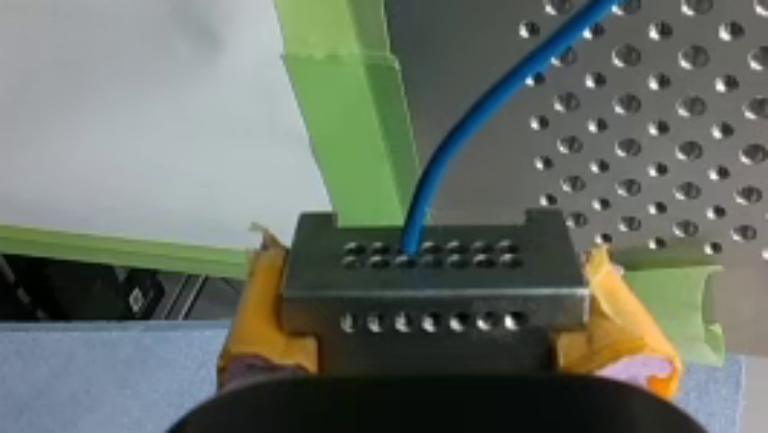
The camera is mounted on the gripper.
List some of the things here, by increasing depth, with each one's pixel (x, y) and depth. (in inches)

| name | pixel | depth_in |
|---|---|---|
| green tape | [353, 114] | 12.9 |
| green tape | [677, 298] | 13.3 |

